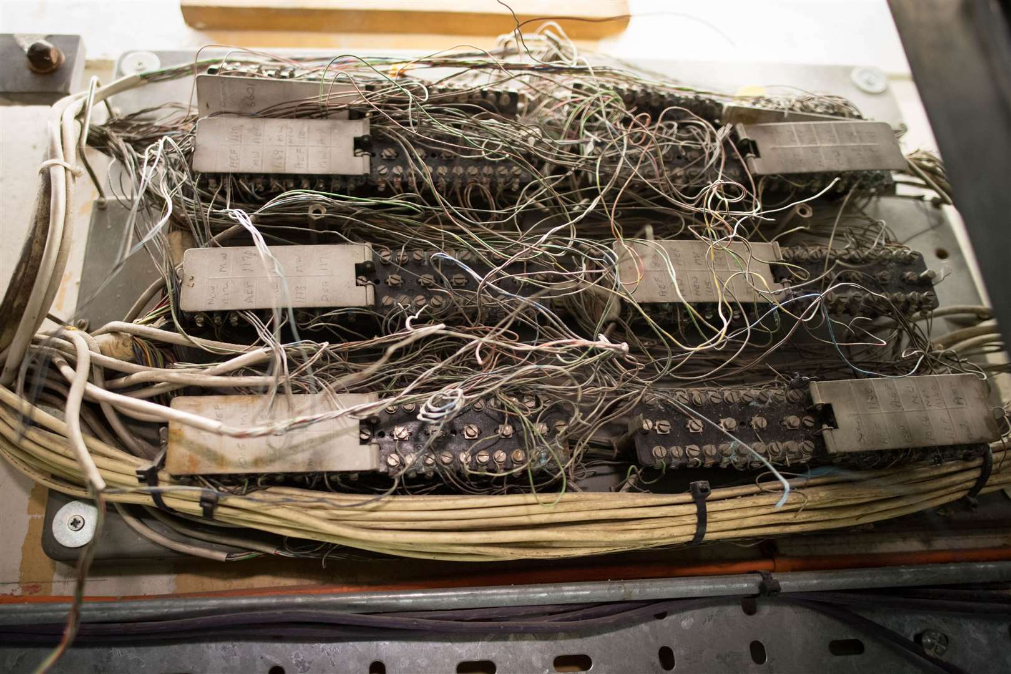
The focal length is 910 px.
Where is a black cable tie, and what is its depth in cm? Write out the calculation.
Pixel: (699, 503)
Endpoints: (696, 545), (701, 480)
Size in the image = √((701 − 696)² + (545 − 480)²) = 65 px
Physical size ≈ 2.9 cm
Distance = focal length × physical size / size in the image = 910 × 2.9 / 65 = 40.6 cm
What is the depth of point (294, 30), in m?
0.57
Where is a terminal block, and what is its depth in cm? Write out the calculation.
Pixel: (814, 422)
Endpoints: (629, 432), (993, 416)
Size in the image = √((993 − 629)² + (432 − 416)²) = 364 px
Physical size ≈ 16.8 cm
Distance = focal length × physical size / size in the image = 910 × 16.8 / 364 = 42.0 cm
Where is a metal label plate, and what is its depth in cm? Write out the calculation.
Pixel: (268, 448)
Endpoints: (169, 437), (377, 445)
Size in the image = √((377 − 169)² + (445 − 437)²) = 208 px
Physical size ≈ 8.7 cm
Distance = focal length × physical size / size in the image = 910 × 8.7 / 208 = 38.1 cm
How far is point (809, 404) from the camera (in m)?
0.43
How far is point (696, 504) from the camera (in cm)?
40.0
